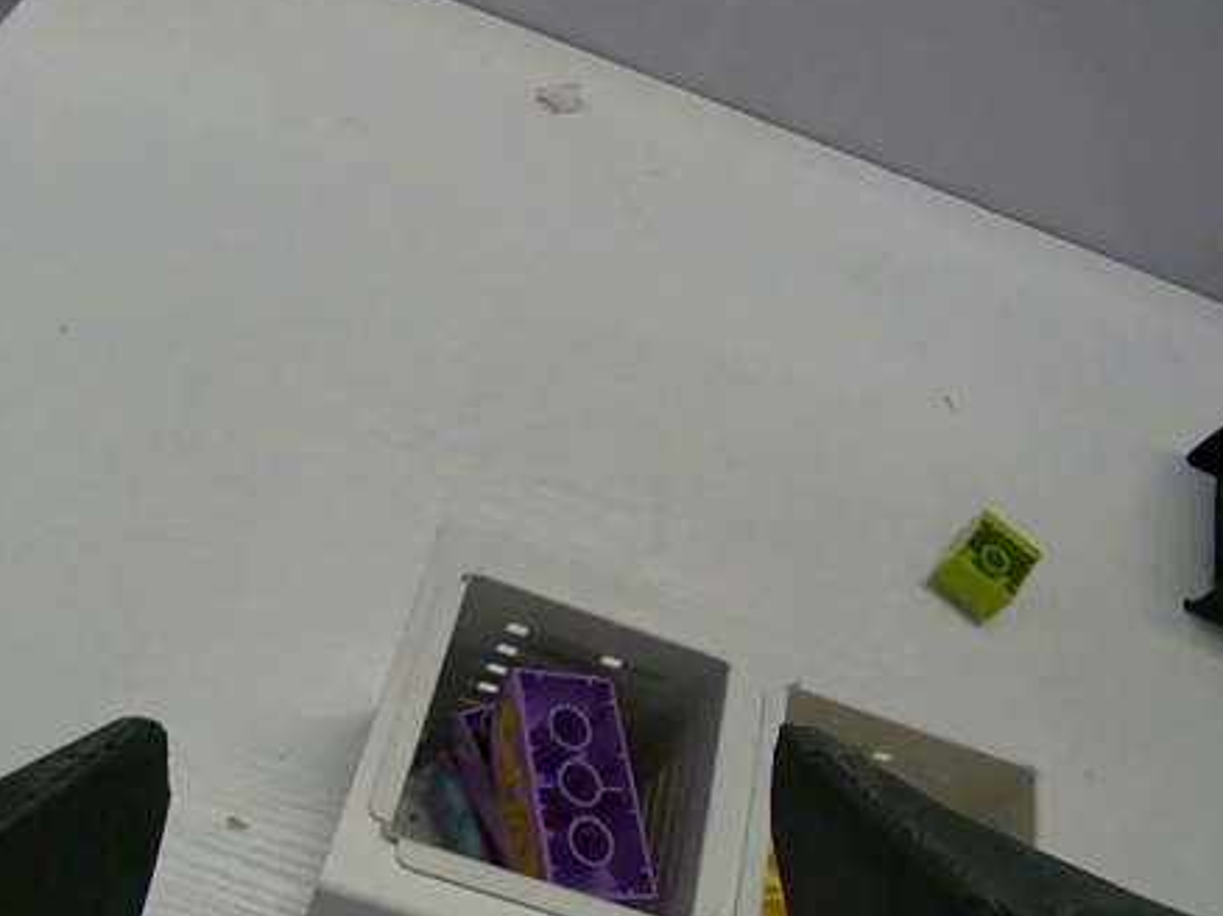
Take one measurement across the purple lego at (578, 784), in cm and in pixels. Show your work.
Physical span: about 3.6 cm
Edge pixels: (498, 792), (632, 780)
Span in the image = sqrt((632 - 498)^2 + (792 - 780)^2) = 135 px
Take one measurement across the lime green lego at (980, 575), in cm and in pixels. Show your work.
Physical span: about 4.3 cm
Edge pixels: (958, 603), (1015, 531)
Span in the image = sqrt((1015 - 958)^2 + (603 - 531)^2) = 92 px
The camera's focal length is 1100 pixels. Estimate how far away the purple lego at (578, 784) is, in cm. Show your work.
Distance = focal length * physical span / span in the image = 1100 * 3.6 / 135 = 29.3 cm
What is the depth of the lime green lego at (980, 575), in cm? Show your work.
Distance = focal length * physical span / span in the image = 1100 * 4.3 / 92 = 51.4 cm
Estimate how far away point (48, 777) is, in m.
0.117
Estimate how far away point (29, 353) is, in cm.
44.4
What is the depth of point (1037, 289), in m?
0.619
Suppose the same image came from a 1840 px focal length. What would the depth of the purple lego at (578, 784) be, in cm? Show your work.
Distance = focal length * physical span / span in the image = 1840 * 3.6 / 135 = 49.1 cm
